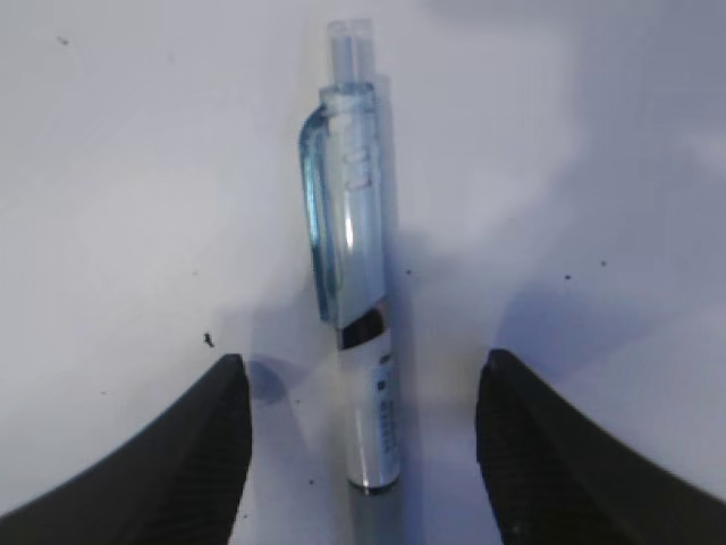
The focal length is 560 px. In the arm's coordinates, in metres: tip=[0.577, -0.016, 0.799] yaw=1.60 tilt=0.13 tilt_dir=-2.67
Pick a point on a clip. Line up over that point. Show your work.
Clip: pixel (319, 250)
Going straight down, the gripper lands at: (360, 368)
Error right in the image ≈ -0.009 m
Error up in the image ≈ 0.026 m
Image right, in the arm's axes = (cos(yaw), sin(yaw)) = (cos(1.60), sin(1.60)) = (-0.029, 1.000)
Image up, in the arm's axes = (-sin(yaw), cos(yaw)) = (-1.000, -0.029)
Move = error right · image right + error up · image up = -0.009 · (-0.029, 1.000) + 0.026 · (-1.000, -0.029) = (-0.026, -0.010) m
Goal = tip + move = (0.577, -0.016) + (-0.026, -0.010) = (0.551, -0.026) m
Distance to move = √((-0.026)² + (-0.010)²) = 0.028 m
Lined up already (within 0.02 m)? 0.028 ≥ 0.02, so no
